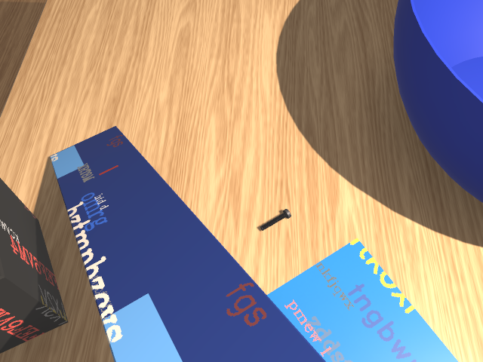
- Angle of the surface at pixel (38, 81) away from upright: 90°
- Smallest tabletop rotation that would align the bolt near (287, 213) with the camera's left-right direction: 32°
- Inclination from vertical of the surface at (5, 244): 0°
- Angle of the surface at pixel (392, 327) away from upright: 90°
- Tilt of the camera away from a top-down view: 31°
